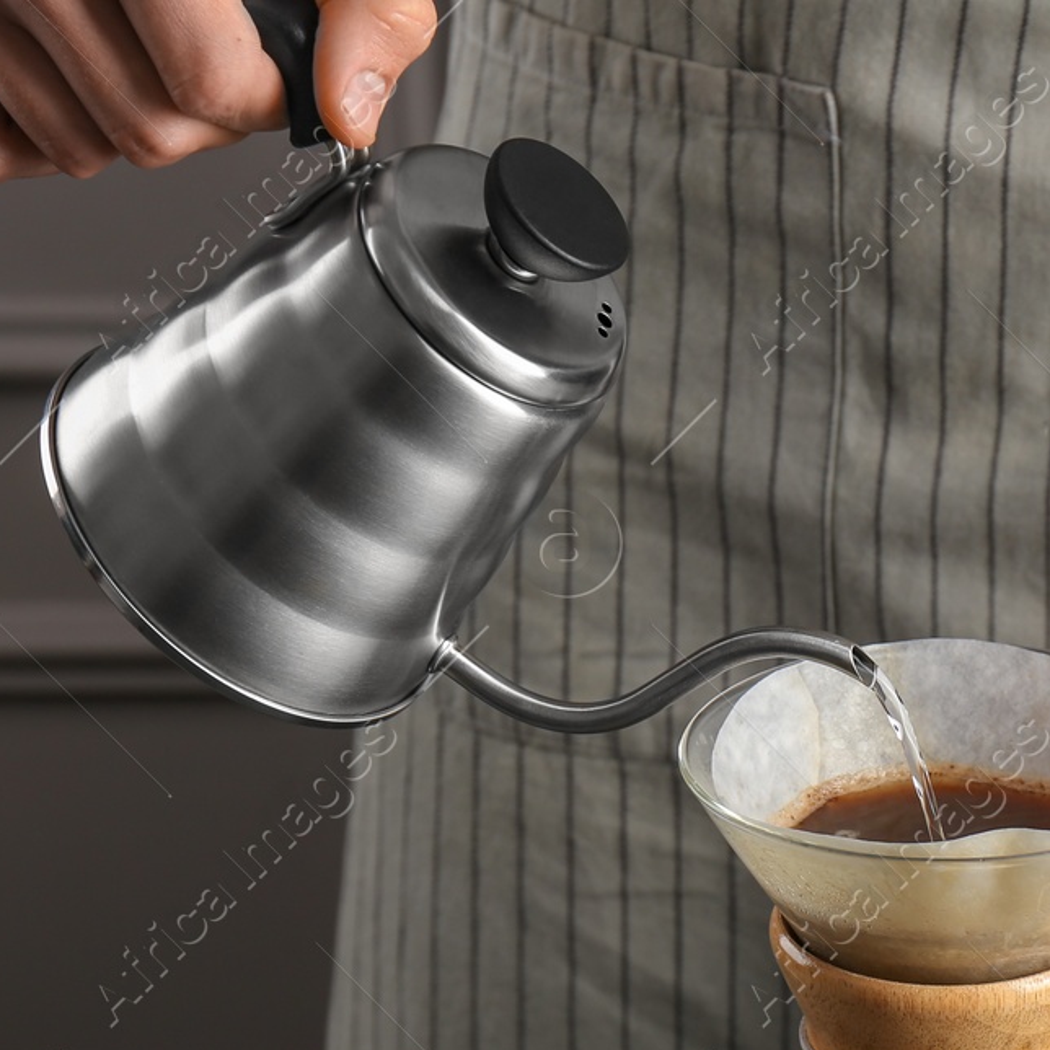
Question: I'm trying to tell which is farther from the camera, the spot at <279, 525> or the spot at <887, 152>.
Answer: spot at <887, 152>

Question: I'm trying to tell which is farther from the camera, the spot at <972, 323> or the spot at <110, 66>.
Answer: spot at <972, 323>

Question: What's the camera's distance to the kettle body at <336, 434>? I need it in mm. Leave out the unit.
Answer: 762

